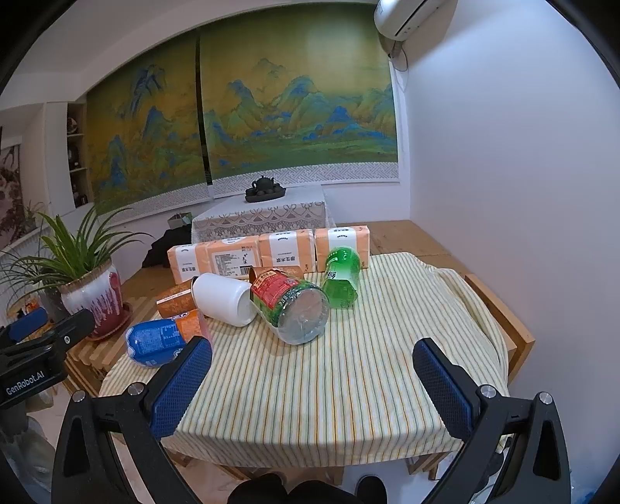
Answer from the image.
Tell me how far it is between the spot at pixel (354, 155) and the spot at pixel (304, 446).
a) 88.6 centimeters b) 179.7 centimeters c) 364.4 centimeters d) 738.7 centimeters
b
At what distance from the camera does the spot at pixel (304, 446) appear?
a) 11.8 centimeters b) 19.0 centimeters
b
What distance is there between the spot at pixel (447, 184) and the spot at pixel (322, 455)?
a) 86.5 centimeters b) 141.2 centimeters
b
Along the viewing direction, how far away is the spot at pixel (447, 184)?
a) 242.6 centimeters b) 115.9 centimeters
b
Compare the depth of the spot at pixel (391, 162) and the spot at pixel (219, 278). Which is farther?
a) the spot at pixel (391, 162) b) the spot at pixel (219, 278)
a
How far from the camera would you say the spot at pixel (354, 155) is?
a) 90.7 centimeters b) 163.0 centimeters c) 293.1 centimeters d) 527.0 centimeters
b
